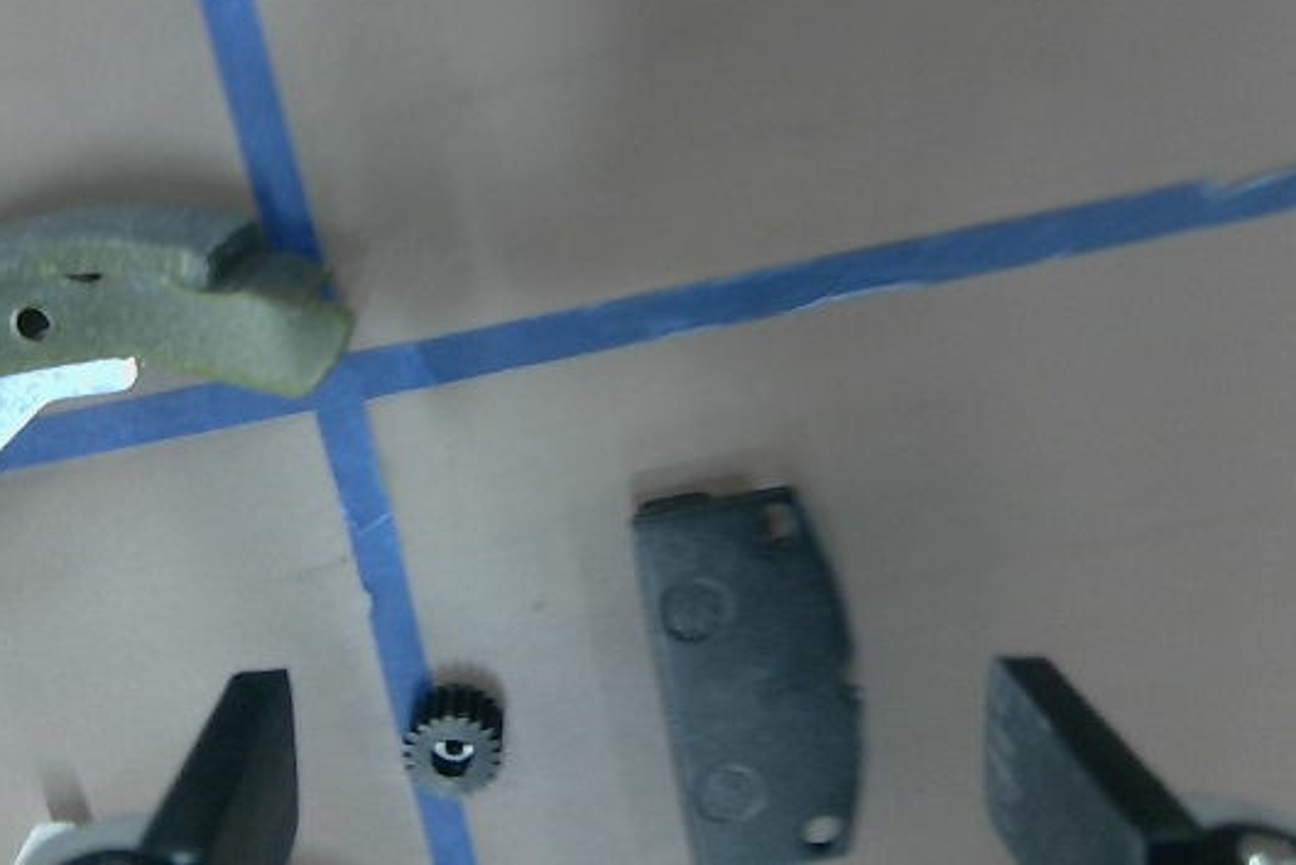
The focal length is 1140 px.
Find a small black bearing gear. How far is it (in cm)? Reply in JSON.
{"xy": [456, 724], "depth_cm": 23.7}
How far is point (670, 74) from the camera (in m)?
0.213
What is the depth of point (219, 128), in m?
0.215
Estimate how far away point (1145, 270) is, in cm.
22.3
